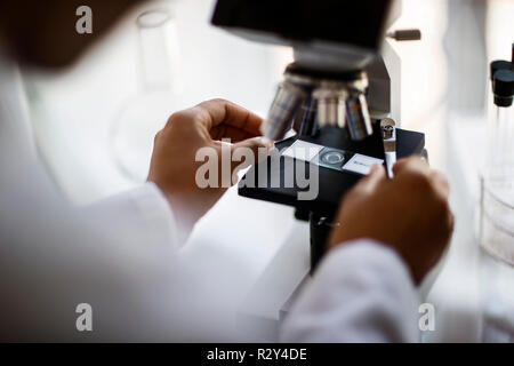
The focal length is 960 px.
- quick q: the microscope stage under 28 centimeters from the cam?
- No.
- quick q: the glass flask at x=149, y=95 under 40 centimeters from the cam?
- No.
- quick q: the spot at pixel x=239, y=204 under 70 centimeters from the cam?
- No.
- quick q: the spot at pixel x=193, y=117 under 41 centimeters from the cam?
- No.
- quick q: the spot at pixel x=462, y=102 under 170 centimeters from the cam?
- Yes.
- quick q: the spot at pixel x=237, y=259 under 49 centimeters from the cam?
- No.
